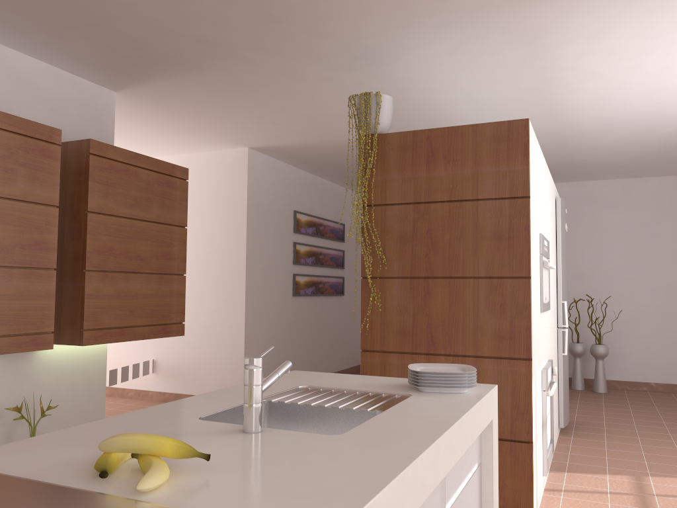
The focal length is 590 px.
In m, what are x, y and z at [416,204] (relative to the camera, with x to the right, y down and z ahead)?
(0.42, -0.26, 3.15)

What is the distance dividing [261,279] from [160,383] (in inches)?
57.8

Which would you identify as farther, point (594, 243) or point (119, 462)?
point (594, 243)

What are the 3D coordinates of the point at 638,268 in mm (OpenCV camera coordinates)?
(3535, 175, 6913)

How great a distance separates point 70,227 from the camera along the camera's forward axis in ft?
11.3

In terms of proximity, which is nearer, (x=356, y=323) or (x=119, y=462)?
(x=119, y=462)

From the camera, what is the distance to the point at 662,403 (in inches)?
238

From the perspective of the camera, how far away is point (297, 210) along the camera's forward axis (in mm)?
6559

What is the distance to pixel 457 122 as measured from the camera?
474 centimetres

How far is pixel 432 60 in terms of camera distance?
11.4 feet

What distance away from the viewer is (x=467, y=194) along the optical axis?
3.04 meters

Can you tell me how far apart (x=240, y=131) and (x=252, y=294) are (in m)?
1.57

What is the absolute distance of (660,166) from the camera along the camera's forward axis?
20.8 feet

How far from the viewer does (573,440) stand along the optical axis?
14.7 feet

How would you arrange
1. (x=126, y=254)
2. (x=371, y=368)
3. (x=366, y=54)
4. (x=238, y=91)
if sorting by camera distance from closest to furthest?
(x=371, y=368), (x=366, y=54), (x=126, y=254), (x=238, y=91)

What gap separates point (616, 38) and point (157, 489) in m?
3.23

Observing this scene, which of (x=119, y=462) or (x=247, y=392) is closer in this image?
(x=119, y=462)

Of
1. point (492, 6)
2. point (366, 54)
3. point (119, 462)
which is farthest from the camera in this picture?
point (366, 54)

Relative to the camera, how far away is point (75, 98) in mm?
3781

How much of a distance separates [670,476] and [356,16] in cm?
330

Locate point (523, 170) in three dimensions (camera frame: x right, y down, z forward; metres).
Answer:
(0.92, -0.42, 2.93)

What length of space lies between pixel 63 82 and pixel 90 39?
0.60 m

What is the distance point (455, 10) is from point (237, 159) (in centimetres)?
324
